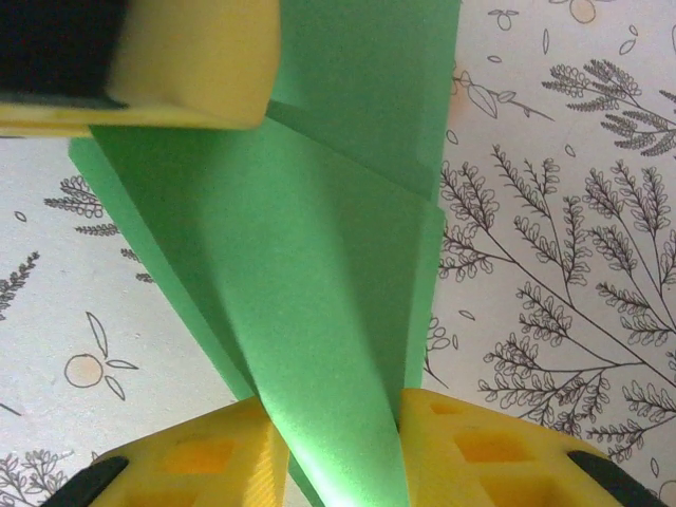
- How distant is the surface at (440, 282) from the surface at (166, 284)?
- approx. 7.1 cm
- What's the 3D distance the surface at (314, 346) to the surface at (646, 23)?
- approx. 15.1 cm
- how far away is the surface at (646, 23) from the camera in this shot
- approx. 13.5 cm
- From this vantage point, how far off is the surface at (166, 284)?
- approx. 10.0 cm
